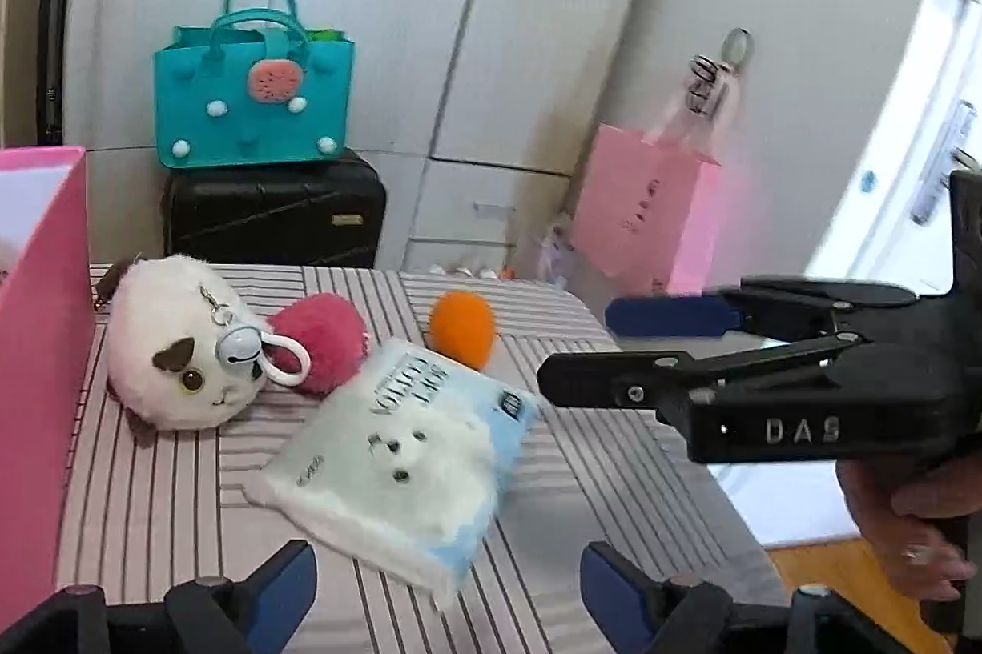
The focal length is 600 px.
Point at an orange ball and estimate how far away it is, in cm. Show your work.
Location: (462, 326)
Edge pixels: (429, 316), (495, 338)
Size in the image = √((495 - 429)² + (338 - 316)²) = 70 px
Actual size ≈ 4.0 cm
Depth = focal length · actual size / size in the image = 600 · 4.0 / 70 = 34.3 cm
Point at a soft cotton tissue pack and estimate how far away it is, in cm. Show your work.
Location: (406, 464)
Edge pixels: (317, 410), (498, 509)
Size in the image = √((498 - 317)² + (509 - 410)²) = 206 px
Actual size ≈ 9.1 cm
Depth = focal length · actual size / size in the image = 600 · 9.1 / 206 = 26.5 cm
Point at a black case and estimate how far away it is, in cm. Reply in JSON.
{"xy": [271, 211], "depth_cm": 80.6}
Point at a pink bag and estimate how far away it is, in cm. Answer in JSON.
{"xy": [657, 214], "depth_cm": 86.7}
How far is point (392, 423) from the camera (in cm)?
26.7
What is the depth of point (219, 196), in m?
0.763
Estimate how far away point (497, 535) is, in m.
0.258
